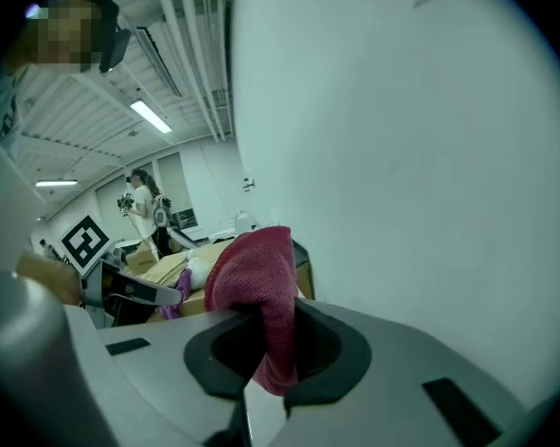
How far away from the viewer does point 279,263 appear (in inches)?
3.77

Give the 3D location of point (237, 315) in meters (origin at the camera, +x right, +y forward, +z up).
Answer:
(-0.025, 0.072, -0.053)

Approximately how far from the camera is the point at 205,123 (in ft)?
9.470

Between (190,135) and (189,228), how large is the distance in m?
2.568

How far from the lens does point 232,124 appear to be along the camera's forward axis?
279.7 cm

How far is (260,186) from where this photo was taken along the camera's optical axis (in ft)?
4.092

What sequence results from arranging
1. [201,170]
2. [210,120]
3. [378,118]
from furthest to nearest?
[201,170] → [210,120] → [378,118]

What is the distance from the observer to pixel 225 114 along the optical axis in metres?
2.434

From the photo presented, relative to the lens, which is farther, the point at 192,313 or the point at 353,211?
the point at 192,313

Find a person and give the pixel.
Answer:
(147, 210)

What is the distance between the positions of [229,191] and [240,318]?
4070mm

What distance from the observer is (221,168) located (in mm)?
3636

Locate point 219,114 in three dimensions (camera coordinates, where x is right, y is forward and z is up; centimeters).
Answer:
(-122.7, 237.4, 221.9)

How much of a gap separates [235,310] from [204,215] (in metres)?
4.224

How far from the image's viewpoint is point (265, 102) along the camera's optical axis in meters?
0.451

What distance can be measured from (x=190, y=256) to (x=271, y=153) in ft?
2.249

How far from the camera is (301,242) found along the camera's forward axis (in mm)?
510

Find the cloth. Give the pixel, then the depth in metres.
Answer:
(251,271), 0.091 metres

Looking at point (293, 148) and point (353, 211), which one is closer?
point (353, 211)
